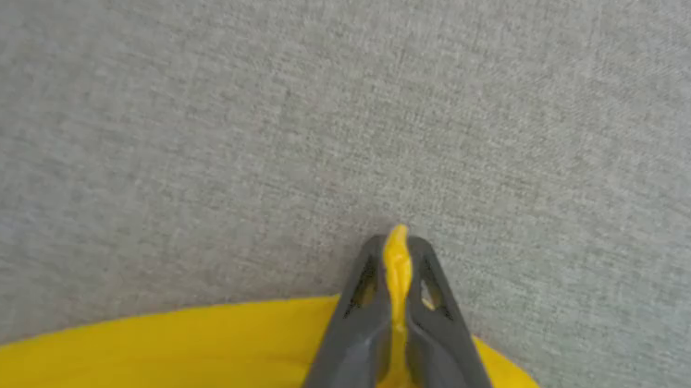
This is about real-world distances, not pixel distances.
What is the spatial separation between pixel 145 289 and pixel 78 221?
0.068 feet

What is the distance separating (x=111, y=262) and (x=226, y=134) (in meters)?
0.04

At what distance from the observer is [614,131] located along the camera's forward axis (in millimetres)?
112

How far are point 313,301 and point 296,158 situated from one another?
3.2 cm

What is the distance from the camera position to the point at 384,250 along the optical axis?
0.09 meters

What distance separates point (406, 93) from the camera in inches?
4.31

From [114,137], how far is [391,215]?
0.06 metres

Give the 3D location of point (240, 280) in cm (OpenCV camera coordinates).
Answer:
(-2.3, 1.9, 10.1)

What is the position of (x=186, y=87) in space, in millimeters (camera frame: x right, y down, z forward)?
(-36, -24, 107)

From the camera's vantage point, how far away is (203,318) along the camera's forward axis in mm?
97

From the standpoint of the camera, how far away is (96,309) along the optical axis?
99 mm

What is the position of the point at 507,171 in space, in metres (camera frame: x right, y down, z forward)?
(0.039, -0.005, 0.108)

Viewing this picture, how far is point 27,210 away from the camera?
10.1cm

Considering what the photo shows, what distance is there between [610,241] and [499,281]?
3.0 cm

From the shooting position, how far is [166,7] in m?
0.11

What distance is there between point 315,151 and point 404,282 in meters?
0.04

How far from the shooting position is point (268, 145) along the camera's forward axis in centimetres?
10.6

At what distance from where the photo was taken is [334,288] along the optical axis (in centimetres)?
10.2
